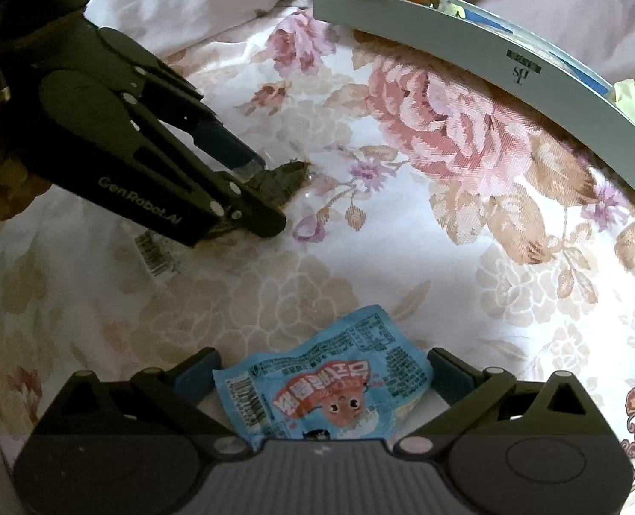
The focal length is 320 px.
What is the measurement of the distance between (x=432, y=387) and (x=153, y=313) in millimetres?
138

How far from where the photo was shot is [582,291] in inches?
6.05

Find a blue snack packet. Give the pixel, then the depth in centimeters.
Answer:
(320, 386), 11.4 centimeters

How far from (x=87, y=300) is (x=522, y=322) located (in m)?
0.244

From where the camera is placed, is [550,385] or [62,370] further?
[62,370]

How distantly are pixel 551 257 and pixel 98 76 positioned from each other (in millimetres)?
260

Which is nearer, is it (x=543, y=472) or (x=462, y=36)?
(x=543, y=472)

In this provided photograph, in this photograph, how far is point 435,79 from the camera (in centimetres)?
20.4

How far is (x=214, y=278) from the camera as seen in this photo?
0.161 metres

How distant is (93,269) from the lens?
0.499 ft

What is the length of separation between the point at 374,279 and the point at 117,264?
0.475ft

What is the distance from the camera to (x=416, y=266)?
0.166 meters

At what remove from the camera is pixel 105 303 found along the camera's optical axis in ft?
0.471

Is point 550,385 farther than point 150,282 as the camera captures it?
No

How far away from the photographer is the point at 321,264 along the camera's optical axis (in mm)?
167

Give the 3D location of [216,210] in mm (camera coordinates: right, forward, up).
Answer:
(-34, 101, 16)

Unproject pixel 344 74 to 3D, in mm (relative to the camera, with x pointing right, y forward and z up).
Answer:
(23, 249, 165)

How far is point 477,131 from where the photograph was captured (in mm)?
196
